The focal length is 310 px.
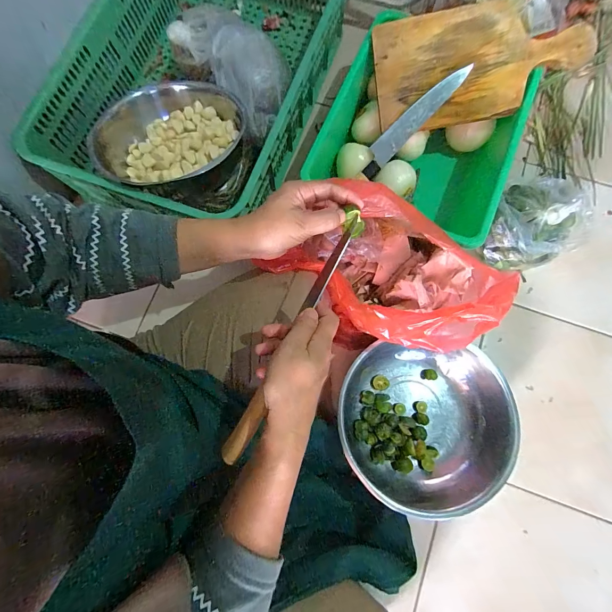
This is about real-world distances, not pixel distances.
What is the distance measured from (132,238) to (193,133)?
14.27 inches

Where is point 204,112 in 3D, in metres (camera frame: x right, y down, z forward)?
(-0.190, -0.363, 0.573)

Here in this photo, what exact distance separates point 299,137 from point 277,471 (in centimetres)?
61.4

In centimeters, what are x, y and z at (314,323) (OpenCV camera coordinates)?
(0.9, 1.7, 30.1)

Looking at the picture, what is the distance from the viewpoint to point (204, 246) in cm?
32.9

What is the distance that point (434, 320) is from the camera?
0.322m

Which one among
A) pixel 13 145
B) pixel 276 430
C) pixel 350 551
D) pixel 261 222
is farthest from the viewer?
pixel 13 145

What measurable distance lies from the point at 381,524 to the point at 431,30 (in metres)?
0.786

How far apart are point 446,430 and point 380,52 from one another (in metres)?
0.646

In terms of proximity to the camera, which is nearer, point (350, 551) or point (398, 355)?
point (350, 551)

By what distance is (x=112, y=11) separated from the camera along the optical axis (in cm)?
55.7

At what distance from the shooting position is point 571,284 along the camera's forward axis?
587 millimetres

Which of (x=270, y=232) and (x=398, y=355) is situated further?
(x=398, y=355)

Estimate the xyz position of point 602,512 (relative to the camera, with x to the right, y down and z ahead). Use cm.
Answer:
(47.5, 33.1, 48.9)

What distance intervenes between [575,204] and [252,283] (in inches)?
19.83

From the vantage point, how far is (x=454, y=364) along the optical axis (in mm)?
511

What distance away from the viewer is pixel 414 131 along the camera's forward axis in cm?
52.5

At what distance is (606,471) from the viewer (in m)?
0.500

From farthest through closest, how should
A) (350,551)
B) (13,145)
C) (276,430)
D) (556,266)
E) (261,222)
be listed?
(556,266) → (13,145) → (350,551) → (261,222) → (276,430)

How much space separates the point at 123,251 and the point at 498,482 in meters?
0.561

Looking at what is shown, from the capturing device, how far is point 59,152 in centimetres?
55.6

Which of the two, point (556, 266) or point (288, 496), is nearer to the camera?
point (288, 496)

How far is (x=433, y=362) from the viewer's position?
529mm
